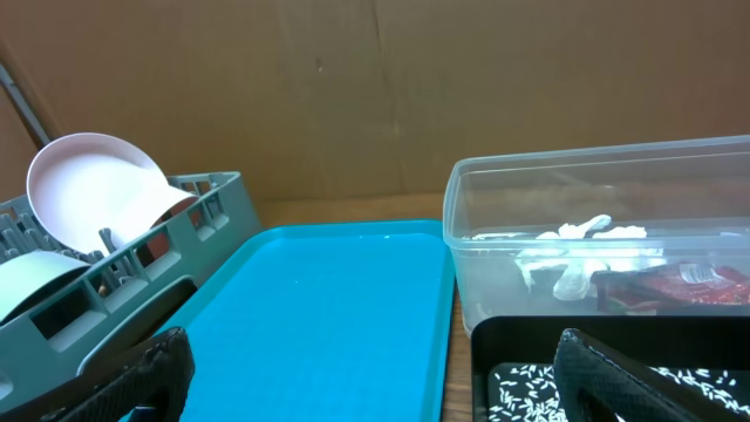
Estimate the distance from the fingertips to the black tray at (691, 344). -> 29.1 centimeters
